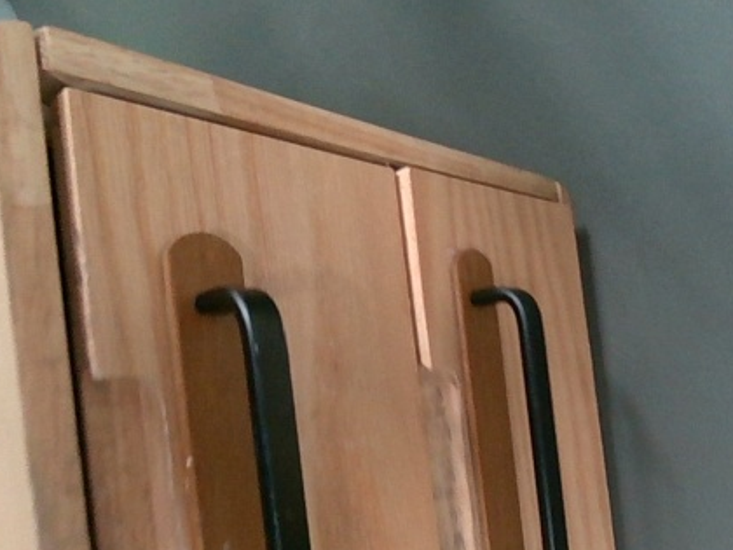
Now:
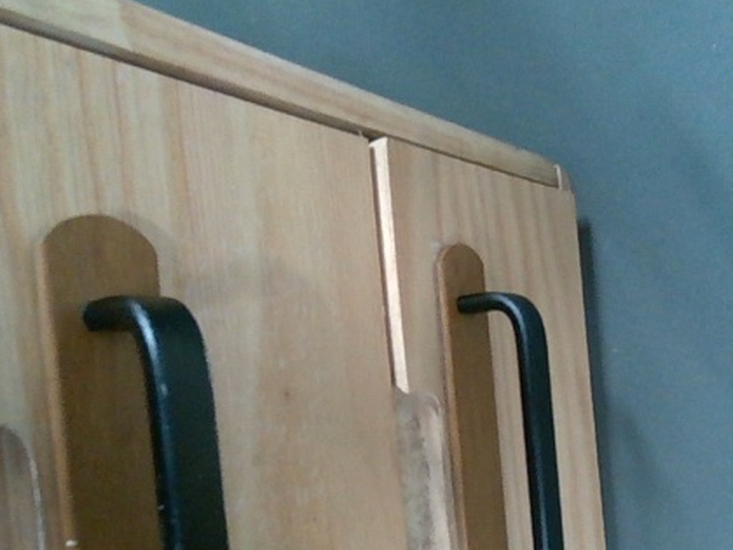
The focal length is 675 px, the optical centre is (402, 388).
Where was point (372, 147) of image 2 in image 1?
[397, 175]
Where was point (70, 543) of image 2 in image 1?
[188, 464]
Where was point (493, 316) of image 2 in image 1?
[500, 308]
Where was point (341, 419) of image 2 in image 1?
[378, 388]
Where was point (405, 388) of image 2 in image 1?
[429, 365]
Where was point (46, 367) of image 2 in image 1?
[170, 340]
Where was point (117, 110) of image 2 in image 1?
[212, 158]
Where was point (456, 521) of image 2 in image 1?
[473, 475]
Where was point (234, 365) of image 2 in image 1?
[297, 343]
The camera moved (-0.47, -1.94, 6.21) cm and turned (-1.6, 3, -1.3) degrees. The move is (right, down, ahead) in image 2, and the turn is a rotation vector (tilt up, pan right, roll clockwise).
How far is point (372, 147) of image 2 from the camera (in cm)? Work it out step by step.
In image 1: (397, 175)
Lens distortion: small
With the camera's turn undone = (397, 175) rotated by (1.6, -3, 1.3) degrees = (367, 153)
Shift in y = 153 - 147 = 6 px, too small to triangulate
Estimated depth ~ 25.0 cm
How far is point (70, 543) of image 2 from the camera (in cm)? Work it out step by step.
In image 1: (188, 464)
Lens distortion: small
With the camera's turn undone = (188, 464) rotated by (1.6, -3, 1.3) degrees = (148, 441)
Shift in y = 441 - 543 = -102 px
Pixels from centre = 441 - 388 = 53 px
Depth = (focal length * move down - pixels from centre * move ahead) / shift = (675 * (-1.94) - 53 * 6.21) / (-102) = (-1309.5 - 329.13) / (-102) = -1638.63 / (-102) = 16.1 cm
